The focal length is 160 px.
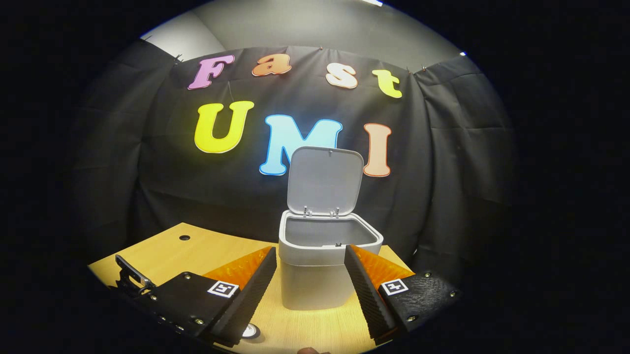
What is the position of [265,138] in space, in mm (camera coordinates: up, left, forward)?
(206, 198, 635)

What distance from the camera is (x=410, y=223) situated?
0.757 meters

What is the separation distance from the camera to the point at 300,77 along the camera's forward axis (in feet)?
2.084

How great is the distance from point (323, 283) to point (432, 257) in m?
0.838

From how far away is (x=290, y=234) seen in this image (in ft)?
1.327

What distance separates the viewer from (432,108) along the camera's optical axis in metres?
0.684

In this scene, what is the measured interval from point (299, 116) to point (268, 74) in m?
0.335

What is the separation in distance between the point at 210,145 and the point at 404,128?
997 mm

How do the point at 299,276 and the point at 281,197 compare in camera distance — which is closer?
the point at 299,276

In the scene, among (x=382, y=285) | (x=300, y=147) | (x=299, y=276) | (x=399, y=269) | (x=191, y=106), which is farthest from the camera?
(x=191, y=106)

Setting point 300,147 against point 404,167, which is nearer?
point 300,147

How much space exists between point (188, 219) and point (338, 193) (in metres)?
0.772

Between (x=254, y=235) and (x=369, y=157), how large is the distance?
688mm

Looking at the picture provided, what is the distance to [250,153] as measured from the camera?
0.631 m

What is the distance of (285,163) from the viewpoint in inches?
25.63

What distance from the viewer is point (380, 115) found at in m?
0.709

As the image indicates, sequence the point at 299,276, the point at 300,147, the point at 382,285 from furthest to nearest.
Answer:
1. the point at 300,147
2. the point at 299,276
3. the point at 382,285

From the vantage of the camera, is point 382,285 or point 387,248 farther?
point 387,248

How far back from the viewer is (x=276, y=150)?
643 mm

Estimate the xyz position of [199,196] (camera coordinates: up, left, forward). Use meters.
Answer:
(-0.086, 0.536, 0.616)

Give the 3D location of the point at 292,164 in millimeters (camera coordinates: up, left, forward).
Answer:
(44, 44, 373)

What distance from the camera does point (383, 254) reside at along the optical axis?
0.603 m

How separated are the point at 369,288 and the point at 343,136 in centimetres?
69.8
